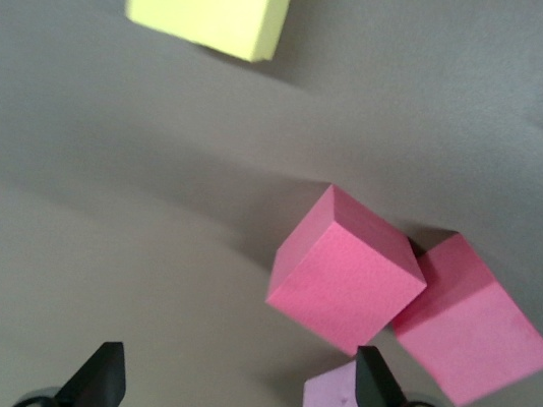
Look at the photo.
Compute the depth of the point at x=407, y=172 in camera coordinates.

0.240 metres.

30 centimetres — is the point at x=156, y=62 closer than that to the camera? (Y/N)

Y.

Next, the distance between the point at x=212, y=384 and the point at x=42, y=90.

0.253 metres.

